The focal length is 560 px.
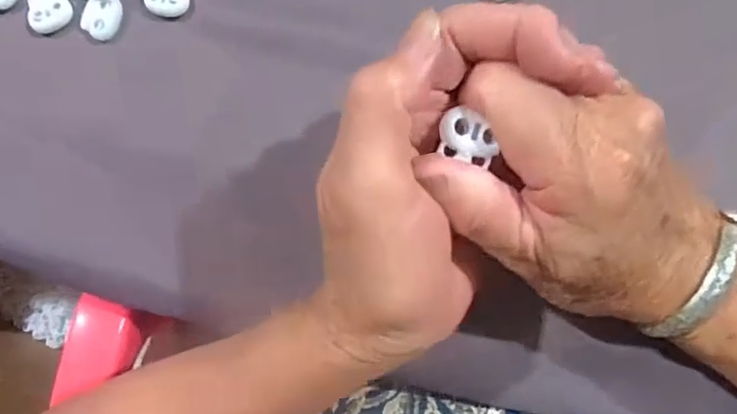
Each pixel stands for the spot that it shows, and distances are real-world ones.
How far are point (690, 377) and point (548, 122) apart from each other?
158 mm

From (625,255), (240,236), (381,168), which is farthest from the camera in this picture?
(240,236)

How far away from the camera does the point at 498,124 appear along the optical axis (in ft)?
0.597

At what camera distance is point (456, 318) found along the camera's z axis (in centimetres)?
21.3

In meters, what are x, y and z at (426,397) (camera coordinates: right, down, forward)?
(0.028, 0.096, 0.280)

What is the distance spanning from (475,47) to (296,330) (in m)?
0.111

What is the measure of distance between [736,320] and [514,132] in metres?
0.112

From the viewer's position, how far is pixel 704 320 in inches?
8.40

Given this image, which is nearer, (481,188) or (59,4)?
(481,188)

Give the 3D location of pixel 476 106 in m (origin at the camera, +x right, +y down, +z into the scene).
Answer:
(0.034, -0.031, 0.186)

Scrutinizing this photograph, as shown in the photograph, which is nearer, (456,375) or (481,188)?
(481,188)

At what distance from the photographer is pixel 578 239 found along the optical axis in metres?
0.182

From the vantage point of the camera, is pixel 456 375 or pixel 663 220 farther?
pixel 456 375

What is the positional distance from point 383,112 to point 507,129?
42mm

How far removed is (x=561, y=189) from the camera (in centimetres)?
17.7

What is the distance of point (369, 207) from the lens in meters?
0.166

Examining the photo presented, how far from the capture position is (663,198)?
0.627 ft

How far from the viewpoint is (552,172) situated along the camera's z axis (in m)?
0.177

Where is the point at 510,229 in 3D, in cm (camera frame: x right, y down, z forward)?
(4.5, 0.8, 18.7)

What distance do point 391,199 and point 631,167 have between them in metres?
0.071

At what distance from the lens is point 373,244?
168 millimetres

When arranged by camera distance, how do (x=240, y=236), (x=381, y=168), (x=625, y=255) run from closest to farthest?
1. (x=381, y=168)
2. (x=625, y=255)
3. (x=240, y=236)

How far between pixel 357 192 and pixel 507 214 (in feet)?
0.171
